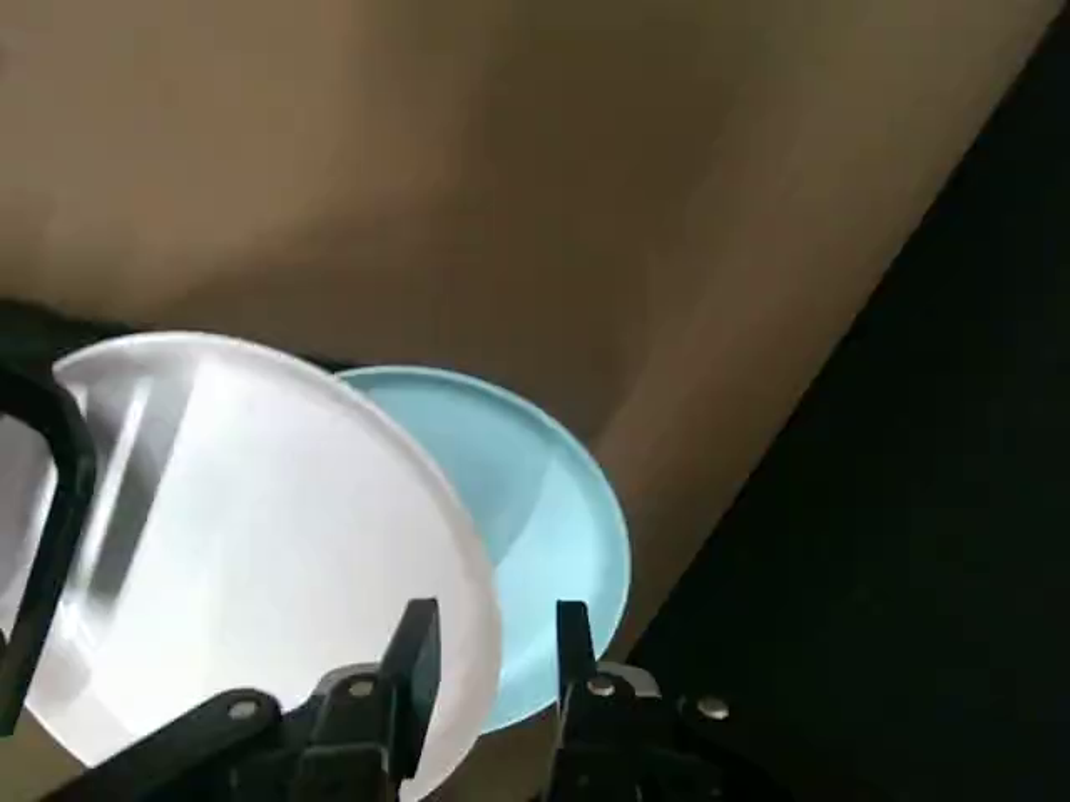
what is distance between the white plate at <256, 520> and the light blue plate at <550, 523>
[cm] 14.3
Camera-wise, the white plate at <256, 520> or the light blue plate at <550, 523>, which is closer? white plate
